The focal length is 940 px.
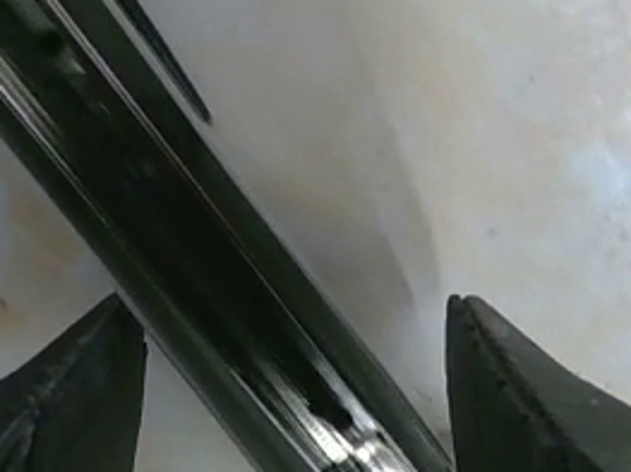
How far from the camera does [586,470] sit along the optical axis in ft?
0.267

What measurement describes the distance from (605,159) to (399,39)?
0.138 feet

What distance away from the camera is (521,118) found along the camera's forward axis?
154 mm

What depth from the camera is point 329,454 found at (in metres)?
0.159

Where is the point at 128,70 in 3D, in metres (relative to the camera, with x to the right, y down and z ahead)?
(-0.028, -0.024, 0.136)

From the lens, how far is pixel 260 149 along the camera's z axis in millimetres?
148

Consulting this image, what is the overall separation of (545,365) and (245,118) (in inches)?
2.40

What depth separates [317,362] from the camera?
15.4cm

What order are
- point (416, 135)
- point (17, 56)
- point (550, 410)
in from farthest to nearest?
1. point (416, 135)
2. point (17, 56)
3. point (550, 410)

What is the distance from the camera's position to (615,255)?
0.165m

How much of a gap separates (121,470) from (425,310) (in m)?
0.059

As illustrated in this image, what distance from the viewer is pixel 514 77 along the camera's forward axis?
152mm

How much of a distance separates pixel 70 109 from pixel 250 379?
5.2 centimetres

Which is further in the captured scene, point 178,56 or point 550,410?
point 178,56

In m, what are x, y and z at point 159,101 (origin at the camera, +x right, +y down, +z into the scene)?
(-0.023, -0.020, 0.139)

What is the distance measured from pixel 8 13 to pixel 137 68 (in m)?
0.020

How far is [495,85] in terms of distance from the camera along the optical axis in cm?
15.1

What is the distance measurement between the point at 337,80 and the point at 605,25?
0.148ft

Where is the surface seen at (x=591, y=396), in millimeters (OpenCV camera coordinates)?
(30, 17, 102)

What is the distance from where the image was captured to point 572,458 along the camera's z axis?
0.084 meters

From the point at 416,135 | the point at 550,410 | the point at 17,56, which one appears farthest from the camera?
the point at 416,135

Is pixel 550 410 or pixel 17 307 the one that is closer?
pixel 550 410
